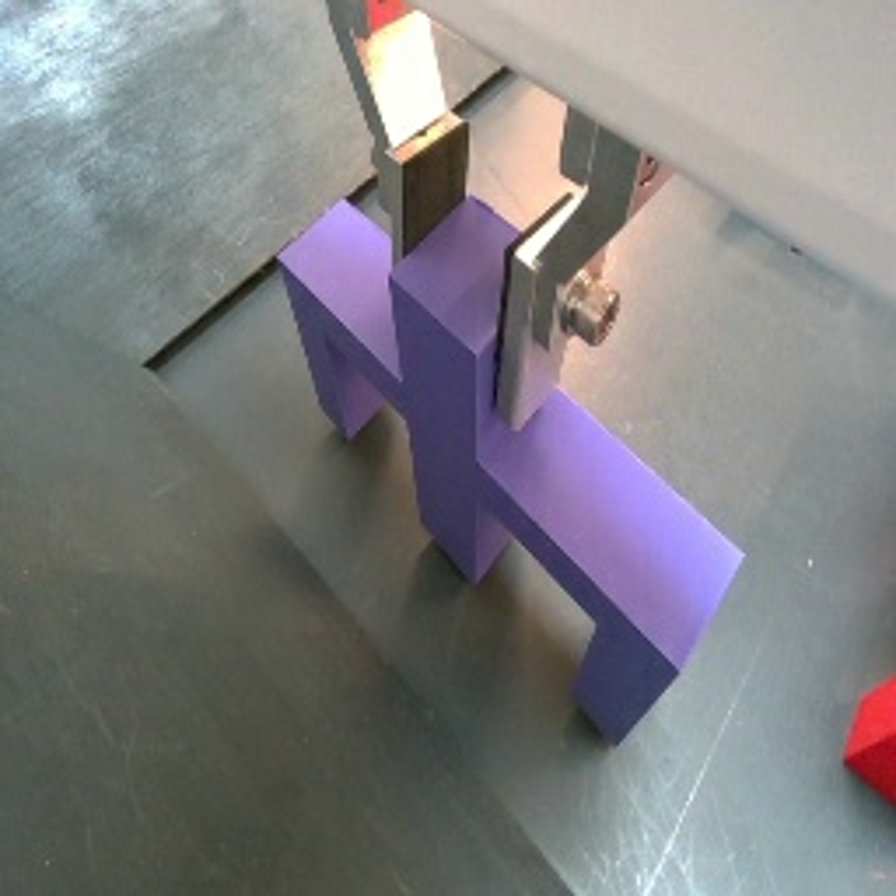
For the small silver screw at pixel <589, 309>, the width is 1cm.
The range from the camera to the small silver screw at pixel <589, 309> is 12cm.
